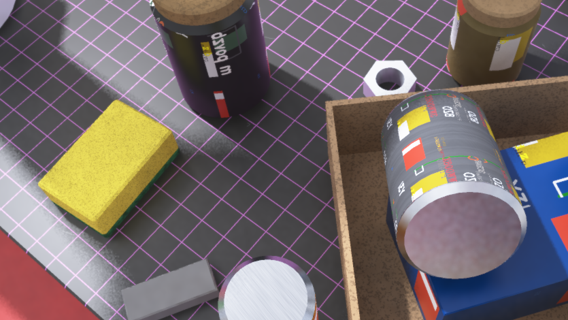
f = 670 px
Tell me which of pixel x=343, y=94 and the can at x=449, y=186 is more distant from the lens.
pixel x=343, y=94
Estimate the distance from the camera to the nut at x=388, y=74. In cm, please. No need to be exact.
58
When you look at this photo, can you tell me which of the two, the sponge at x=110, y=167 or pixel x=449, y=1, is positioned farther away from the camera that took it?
pixel x=449, y=1
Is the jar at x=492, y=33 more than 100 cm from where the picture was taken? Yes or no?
No.
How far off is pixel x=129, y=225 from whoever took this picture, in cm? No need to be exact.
54
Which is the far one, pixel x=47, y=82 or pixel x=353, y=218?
pixel x=47, y=82
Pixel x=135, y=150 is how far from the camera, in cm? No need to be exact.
53
